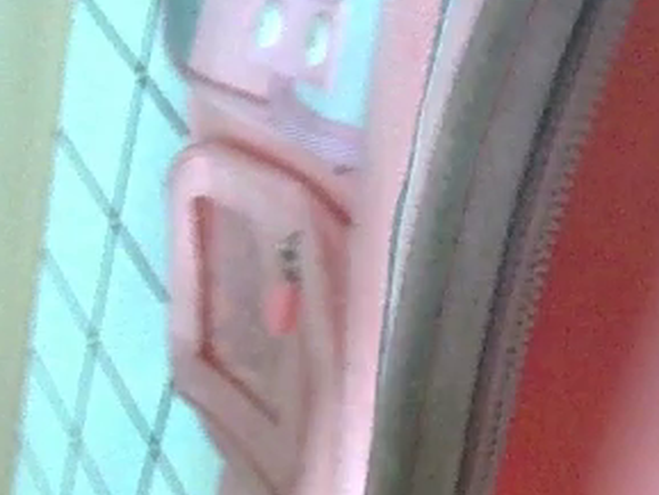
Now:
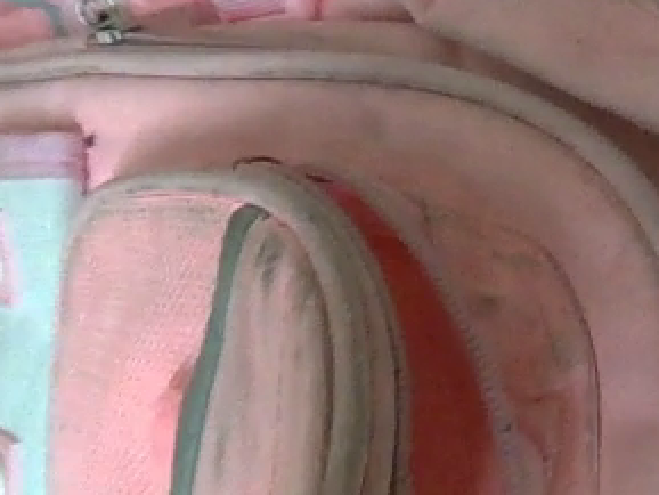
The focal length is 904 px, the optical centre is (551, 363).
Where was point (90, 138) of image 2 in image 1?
out of view
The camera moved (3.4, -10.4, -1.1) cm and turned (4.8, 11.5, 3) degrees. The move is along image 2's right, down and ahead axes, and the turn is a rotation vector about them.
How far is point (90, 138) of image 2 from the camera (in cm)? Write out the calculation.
Match in image 1: out of view, so can't triangulate
Depth ≈ 21.6 cm
